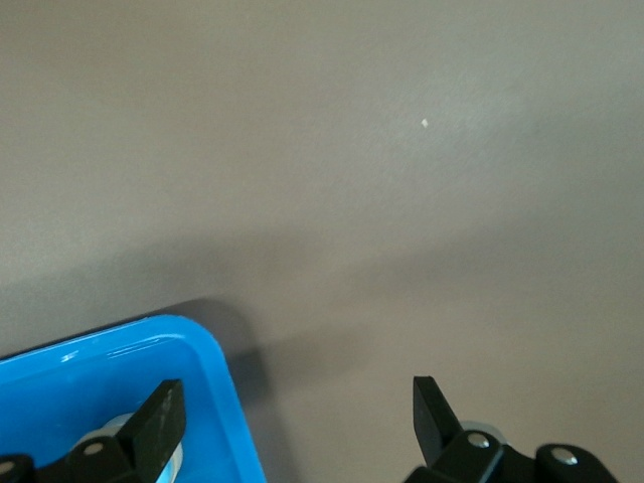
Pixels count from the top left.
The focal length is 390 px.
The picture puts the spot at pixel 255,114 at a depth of 263 millimeters.
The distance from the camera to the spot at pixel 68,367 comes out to 269 millimeters.
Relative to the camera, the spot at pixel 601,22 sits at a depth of 272 millimeters.
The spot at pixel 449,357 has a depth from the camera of 290 millimeters.
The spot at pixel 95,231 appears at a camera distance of 264 millimeters.
